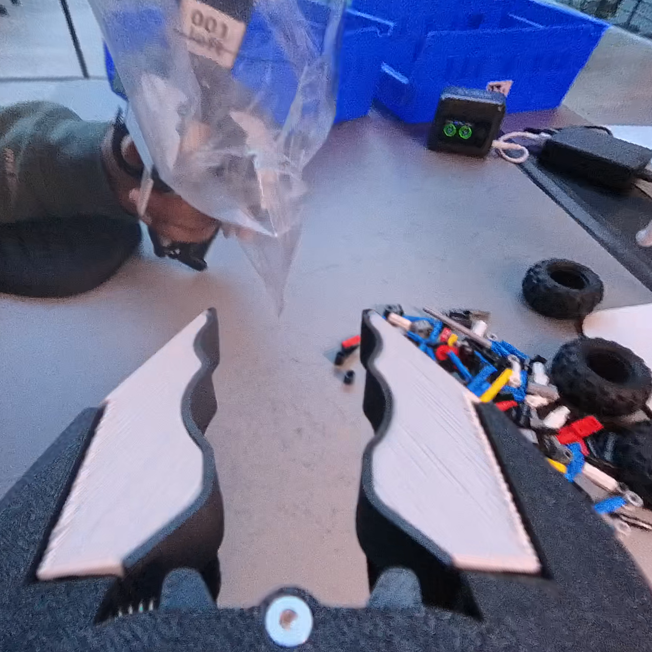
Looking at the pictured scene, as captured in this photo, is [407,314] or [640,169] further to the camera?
[640,169]

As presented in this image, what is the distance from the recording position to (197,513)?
2.56 inches

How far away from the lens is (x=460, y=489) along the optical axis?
7.4cm

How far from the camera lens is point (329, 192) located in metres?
0.454

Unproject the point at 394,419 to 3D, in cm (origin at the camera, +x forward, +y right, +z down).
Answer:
(8.9, 1.4, 2.1)

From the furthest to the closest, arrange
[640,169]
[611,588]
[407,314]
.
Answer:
[640,169]
[407,314]
[611,588]

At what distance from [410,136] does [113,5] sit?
50.5 cm

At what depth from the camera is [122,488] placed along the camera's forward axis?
0.068m

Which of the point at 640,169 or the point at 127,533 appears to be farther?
the point at 640,169

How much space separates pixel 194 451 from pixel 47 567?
0.095 ft

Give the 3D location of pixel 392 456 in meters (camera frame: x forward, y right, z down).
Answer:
(0.079, 0.013, 0.026)

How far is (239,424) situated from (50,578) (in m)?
0.195

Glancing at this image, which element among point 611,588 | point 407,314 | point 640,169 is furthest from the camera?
point 640,169

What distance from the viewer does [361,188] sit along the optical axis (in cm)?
46.5

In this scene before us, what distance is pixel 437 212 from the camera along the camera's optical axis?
444mm

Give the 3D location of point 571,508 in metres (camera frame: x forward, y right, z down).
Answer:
(0.072, 0.042, 0.032)

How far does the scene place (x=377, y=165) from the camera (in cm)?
50.6

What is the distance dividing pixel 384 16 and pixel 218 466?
2.380ft

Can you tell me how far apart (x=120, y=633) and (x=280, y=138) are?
15.1cm

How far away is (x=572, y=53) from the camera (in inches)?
24.45

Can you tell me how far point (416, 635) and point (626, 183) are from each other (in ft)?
1.911

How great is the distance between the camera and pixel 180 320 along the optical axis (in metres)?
0.304
